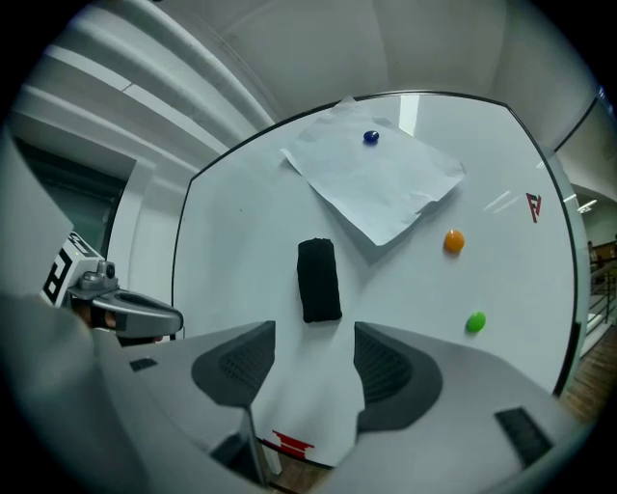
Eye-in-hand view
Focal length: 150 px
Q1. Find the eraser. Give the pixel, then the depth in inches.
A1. x=318, y=279, 7 inches

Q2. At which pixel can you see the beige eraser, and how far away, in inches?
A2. I can't spot any beige eraser.

